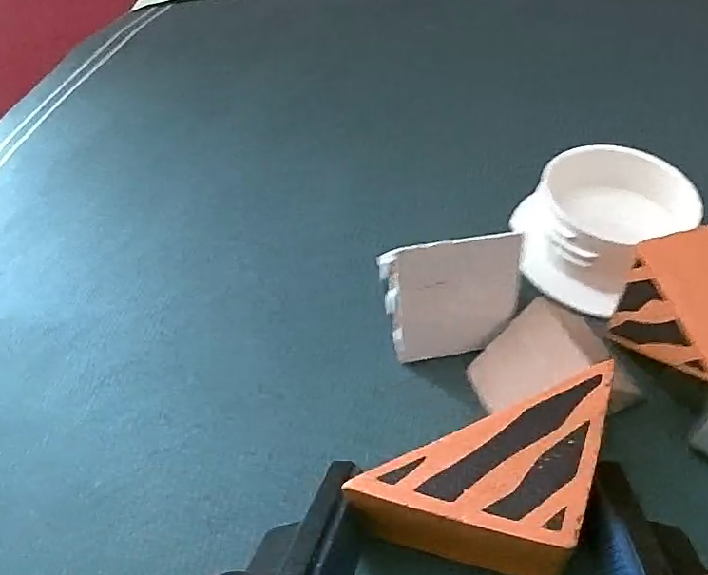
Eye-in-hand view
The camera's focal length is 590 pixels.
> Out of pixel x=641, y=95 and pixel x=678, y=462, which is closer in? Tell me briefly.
Between pixel x=641, y=95 and pixel x=678, y=462, the one that comes first in depth is pixel x=678, y=462.
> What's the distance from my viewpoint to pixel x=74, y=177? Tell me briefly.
In camera coordinates, pixel x=74, y=177 has a depth of 24.6 cm.
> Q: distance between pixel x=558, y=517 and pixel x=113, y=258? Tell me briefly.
Between pixel x=558, y=517 and pixel x=113, y=258, the distance is 17.3 cm.
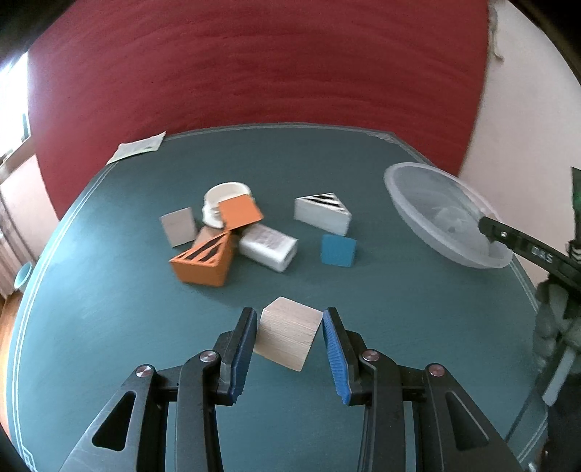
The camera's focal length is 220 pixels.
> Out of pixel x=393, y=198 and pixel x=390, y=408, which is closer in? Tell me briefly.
Between pixel x=393, y=198 and pixel x=390, y=408, the one that comes first in depth is pixel x=390, y=408.
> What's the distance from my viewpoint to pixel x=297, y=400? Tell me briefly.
In camera coordinates, pixel x=297, y=400 has a depth of 12.3 cm.
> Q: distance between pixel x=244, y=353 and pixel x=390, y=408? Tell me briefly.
Between pixel x=244, y=353 and pixel x=390, y=408, the distance is 6.1 cm.
